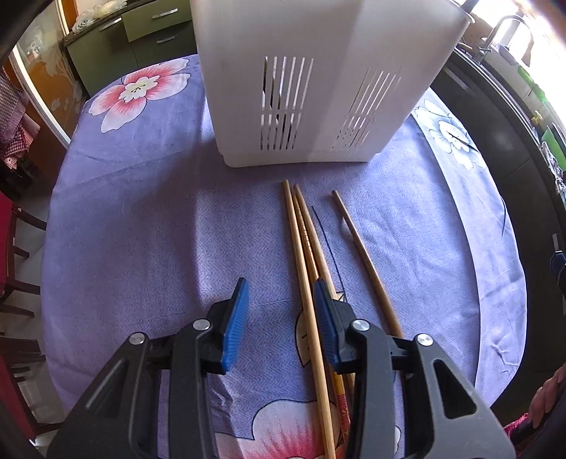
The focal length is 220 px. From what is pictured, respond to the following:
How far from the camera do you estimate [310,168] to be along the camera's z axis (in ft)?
0.555

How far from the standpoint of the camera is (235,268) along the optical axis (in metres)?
0.138

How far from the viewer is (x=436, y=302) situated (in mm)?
142

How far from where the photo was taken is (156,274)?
0.428ft

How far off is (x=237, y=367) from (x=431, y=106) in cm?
41.7

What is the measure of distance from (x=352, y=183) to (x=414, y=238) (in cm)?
7.1

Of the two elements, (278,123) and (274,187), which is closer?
(278,123)

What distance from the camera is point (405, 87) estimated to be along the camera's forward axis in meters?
0.093

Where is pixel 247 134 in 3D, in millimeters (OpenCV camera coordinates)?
(-21, -62, 128)

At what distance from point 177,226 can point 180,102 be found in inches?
5.82

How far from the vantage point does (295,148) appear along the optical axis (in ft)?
0.485

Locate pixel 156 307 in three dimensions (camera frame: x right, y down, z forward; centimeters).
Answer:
(-8.4, 5.2, 12.3)

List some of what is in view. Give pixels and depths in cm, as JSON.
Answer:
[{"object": "purple flowered tablecloth", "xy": [142, 230], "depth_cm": 13.9}, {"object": "white slotted utensil holder", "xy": [318, 81], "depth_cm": 9.2}]

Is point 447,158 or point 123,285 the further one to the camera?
point 447,158

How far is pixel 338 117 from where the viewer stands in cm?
12.0

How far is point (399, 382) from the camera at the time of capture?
119 mm

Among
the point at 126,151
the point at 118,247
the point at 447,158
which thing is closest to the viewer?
the point at 118,247

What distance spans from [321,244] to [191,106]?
187 millimetres
